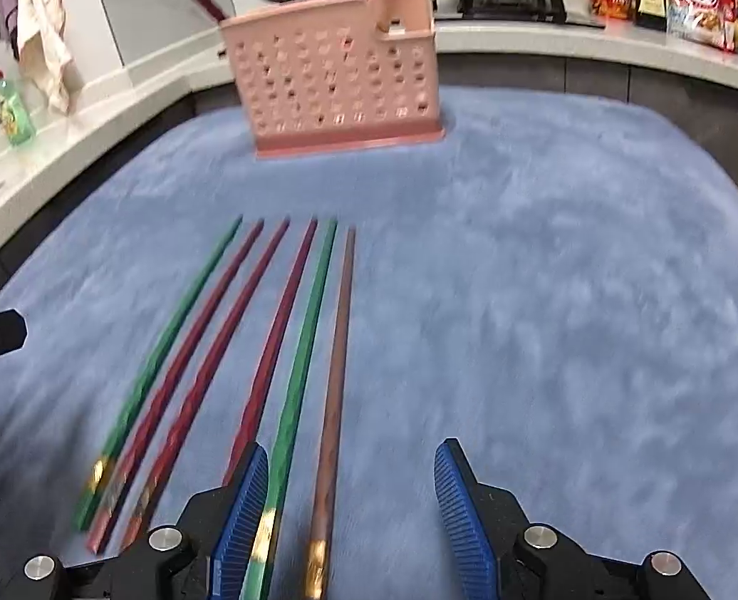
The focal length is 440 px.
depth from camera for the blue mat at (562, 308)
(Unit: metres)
0.214 metres
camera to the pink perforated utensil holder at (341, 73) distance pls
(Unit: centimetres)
34.7 centimetres
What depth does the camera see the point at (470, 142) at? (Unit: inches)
14.9 inches
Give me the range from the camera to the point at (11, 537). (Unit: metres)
0.144 metres
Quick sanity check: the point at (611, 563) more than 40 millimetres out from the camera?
yep
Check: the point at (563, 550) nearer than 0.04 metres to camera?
nope
